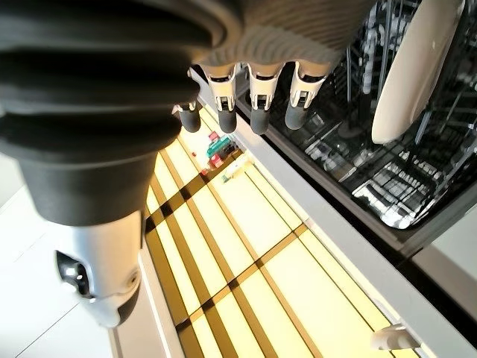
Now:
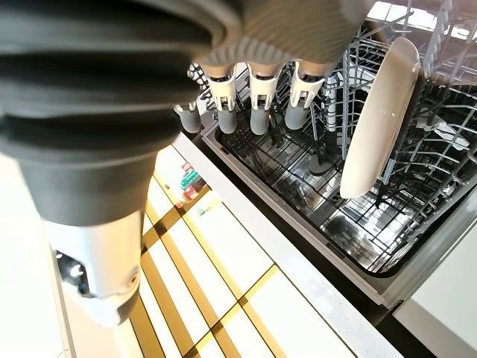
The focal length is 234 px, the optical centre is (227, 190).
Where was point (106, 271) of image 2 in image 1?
on the gripper
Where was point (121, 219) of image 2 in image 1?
on the gripper
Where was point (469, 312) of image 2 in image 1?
out of view
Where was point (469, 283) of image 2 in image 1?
out of view
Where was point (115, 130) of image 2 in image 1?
on the gripper
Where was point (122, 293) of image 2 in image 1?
on the gripper
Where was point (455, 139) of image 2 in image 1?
out of view
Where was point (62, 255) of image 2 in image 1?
on the gripper
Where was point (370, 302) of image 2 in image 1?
[388, 249]
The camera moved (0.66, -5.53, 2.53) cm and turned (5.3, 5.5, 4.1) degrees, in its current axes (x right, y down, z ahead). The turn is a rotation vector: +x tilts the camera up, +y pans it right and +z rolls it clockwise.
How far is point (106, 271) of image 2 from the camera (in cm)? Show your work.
Match in image 1: it moves with the camera, so can't triangulate
Depth by eye: about 6.8 cm
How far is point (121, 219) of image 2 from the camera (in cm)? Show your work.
Match in image 1: it moves with the camera, so can't triangulate
Depth by eye: about 6.3 cm
